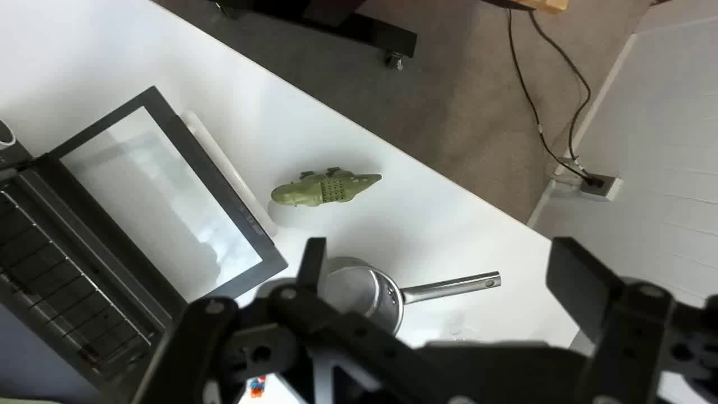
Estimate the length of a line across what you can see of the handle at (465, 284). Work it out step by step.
Actual size: about 15.2 cm
Opposite edges: (403, 296), (500, 278)
Size in pixels = sqrt((500 - 403)^2 + (296 - 278)^2) = 99 px
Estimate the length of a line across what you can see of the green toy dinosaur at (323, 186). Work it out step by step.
Actual size: about 16.0 cm
Opposite edges: (271, 194), (380, 178)
Size in pixels = sqrt((380 - 271)^2 + (194 - 178)^2) = 110 px
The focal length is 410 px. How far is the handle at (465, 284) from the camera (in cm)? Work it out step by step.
Distance from the camera = focal length * actual size / size in pixels = 410 * 15.2 / 99 = 62.9 cm
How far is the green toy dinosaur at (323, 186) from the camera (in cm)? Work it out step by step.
Distance from the camera = focal length * actual size / size in pixels = 410 * 16.0 / 110 = 59.6 cm
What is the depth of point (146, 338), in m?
0.521
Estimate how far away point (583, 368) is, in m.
0.082
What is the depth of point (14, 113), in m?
0.503
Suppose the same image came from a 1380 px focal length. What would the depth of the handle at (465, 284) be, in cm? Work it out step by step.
Distance from the camera = focal length * actual size / size in pixels = 1380 * 15.2 / 99 = 211.9 cm
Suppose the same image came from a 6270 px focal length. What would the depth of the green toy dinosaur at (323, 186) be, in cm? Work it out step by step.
Distance from the camera = focal length * actual size / size in pixels = 6270 * 16.0 / 110 = 912.0 cm
